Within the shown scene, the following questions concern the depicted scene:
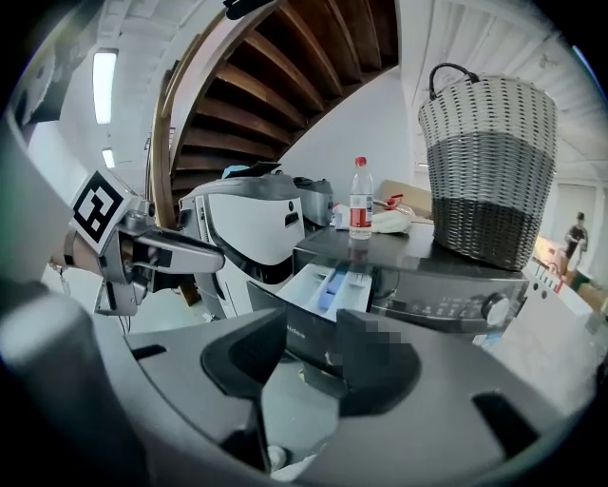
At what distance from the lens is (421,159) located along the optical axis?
117.34 inches

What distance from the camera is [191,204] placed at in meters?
0.597

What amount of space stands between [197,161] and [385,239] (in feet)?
5.414

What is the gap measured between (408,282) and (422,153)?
4601 mm

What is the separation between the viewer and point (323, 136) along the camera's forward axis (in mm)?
1487

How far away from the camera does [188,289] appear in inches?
44.21

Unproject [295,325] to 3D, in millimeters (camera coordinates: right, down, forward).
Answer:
(-16, 120, 181)

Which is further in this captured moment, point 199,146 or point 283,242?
point 199,146

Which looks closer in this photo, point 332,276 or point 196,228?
point 332,276

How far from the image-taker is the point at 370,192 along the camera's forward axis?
1.153 feet

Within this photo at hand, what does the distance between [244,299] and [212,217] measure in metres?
0.410

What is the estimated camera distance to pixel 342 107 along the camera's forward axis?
1283 mm

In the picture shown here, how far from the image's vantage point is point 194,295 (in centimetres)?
117.4

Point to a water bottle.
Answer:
(361, 199)

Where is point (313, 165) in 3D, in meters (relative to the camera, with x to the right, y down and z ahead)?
(0.066, -0.913, 1.657)

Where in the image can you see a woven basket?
[489,171]

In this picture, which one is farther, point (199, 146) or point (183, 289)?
point (183, 289)

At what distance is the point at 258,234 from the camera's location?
57.3cm

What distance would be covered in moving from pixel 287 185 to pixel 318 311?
0.639m
